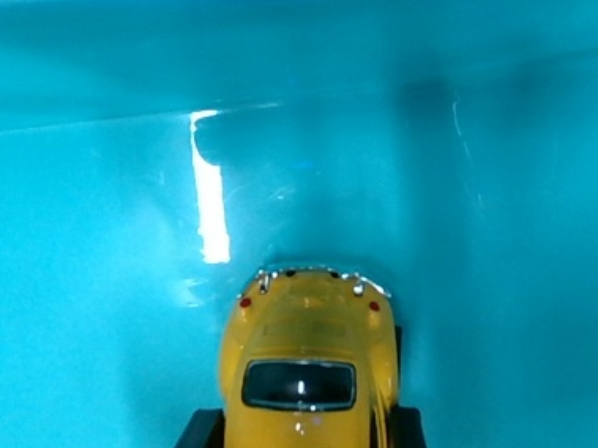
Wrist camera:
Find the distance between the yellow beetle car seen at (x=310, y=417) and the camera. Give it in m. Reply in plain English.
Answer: Maybe 0.137 m.
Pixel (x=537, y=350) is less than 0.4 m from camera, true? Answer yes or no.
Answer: Yes.
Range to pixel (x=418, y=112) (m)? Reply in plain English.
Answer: That's 0.163 m.
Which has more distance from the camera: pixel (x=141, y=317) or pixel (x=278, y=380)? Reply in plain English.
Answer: Pixel (x=141, y=317) is the more distant one.
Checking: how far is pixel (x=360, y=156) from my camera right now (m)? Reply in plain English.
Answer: Approximately 0.166 m.
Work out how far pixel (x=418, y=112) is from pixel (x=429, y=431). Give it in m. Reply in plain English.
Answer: About 0.093 m.
